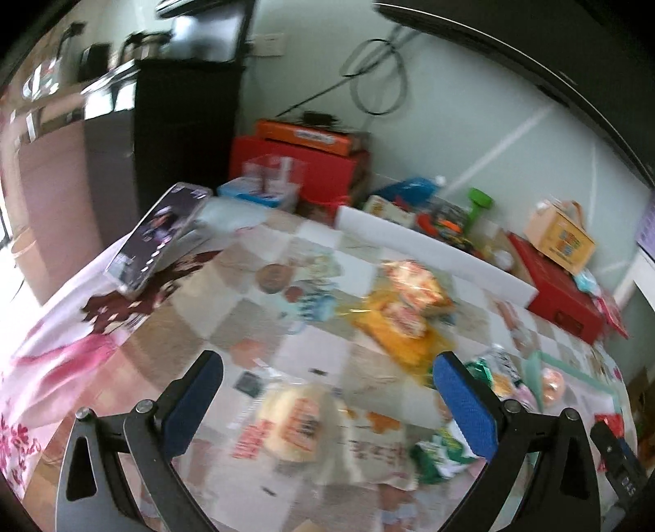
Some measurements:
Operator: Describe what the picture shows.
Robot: An open two-jaw gripper hovers over a table with a checked covering and several packaged snacks, with a phone on the left and boxes and other clutter behind a white board.
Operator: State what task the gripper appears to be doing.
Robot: The gripper seems to be reaching for packaged snacks on the table to pick one up.
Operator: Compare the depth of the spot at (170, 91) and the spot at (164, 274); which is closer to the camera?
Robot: the spot at (164, 274)
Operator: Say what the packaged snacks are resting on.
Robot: A table with a checked covering
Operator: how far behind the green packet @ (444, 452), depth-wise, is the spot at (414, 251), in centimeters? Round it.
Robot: 26 centimeters
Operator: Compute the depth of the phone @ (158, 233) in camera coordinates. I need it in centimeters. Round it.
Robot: 25 centimeters
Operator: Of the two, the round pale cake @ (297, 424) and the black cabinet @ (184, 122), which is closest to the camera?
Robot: the round pale cake
